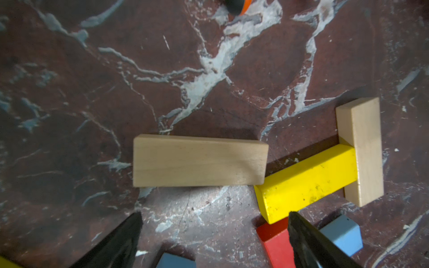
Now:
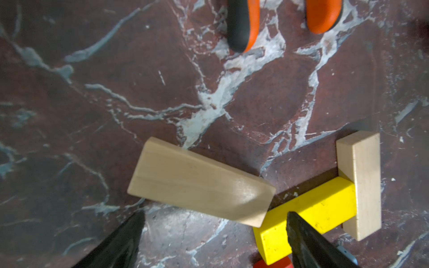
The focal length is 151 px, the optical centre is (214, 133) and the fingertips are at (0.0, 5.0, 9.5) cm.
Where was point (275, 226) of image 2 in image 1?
[276, 186]
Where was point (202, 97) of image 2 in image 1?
[204, 61]
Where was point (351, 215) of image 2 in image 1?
[352, 179]
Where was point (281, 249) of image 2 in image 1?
[283, 208]
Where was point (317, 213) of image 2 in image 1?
[317, 175]
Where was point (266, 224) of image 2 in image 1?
[268, 183]
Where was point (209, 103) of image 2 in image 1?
[210, 67]
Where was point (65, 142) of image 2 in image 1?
[82, 101]
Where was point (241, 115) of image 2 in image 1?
[241, 80]
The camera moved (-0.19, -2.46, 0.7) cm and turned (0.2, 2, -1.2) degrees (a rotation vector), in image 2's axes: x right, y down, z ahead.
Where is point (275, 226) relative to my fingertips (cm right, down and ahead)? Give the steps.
Same point in image 1: (276, 186)
Lens distortion: small
Corrected for the turn = (276, 186) rotated by (-0.2, -2, 1.2) degrees = (269, 187)
Parallax in y = 187 - 226 = -39 px
Pixels from centre = 187 - 133 = 54 px
Depth = (focal length * move down - pixels from centre * move ahead) / parallax = (151 * (-2.46) - 54 * 0.7) / (-39) = (-371.46 - 37.8) / (-39) = -409.26 / (-39) = 10.5 cm
Right of the camera ~ 4.3 cm
Down from the camera ~ 6.1 cm
Offset = (right, down, depth) - fingertips = (4.3, 6.1, 10.5) - (0.0, 5.0, 9.5) = (4.3, 1.1, 1.0) cm
Between the fingers? maybe
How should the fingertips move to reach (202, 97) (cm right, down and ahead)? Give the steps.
Same point in image 1: (204, 61)
Lens distortion: small, but non-square pixels can throw off triangulation
Estimated depth ~ 9.7 cm
Right of the camera = (x - centre x) * depth / focal length = (202 - 214) * 9.7 / 151 = -0.8 cm
Down from the camera = (y - centre y) * depth / focal length = (97 - 133) * 9.7 / 151 = -2.3 cm
Offset = (right, down, depth) - fingertips = (-0.8, -2.3, 9.7) - (0.0, 5.0, 9.5) = (-0.8, -7.3, 0.2) cm
Between the fingers? no
